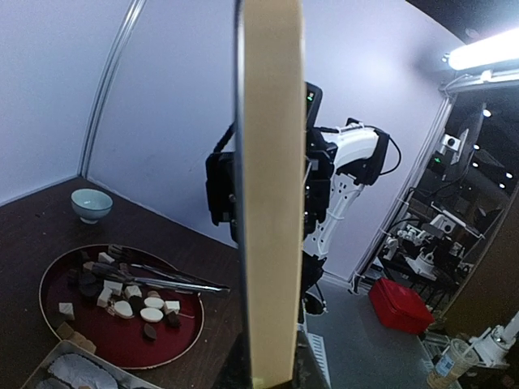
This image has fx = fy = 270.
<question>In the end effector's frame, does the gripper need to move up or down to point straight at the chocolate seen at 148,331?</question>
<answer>down</answer>
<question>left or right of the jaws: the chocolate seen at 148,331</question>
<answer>left</answer>
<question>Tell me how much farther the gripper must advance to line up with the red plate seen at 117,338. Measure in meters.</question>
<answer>around 0.167 meters</answer>
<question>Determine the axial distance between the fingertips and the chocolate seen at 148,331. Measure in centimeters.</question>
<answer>around 19.7 centimeters</answer>
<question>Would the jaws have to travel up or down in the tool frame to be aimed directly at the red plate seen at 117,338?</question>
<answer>down</answer>
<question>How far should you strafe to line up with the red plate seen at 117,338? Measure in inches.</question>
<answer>9.3 inches to the left</answer>
